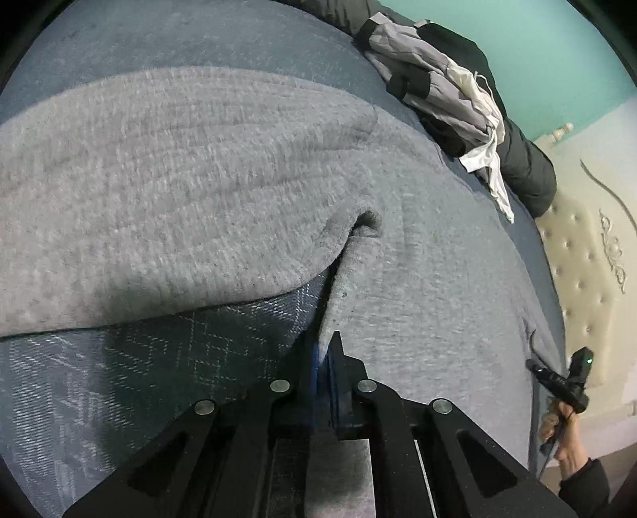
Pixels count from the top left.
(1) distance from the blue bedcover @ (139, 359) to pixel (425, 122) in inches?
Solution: 20.1 inches
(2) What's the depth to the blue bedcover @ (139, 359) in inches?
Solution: 3.0 inches
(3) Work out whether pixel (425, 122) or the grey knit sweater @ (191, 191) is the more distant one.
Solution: pixel (425, 122)
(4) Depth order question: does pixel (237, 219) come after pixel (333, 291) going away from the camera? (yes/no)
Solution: no
